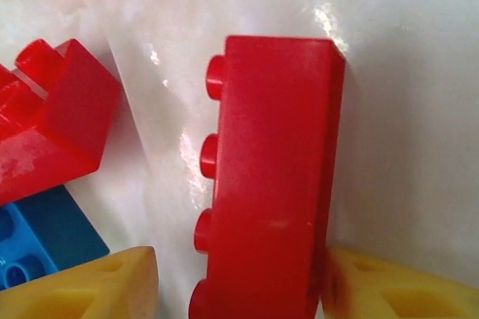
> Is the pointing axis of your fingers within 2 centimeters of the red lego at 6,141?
no
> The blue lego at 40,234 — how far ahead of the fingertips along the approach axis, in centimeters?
around 1.1 centimeters
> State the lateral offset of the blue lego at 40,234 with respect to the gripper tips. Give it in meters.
left 0.054 meters
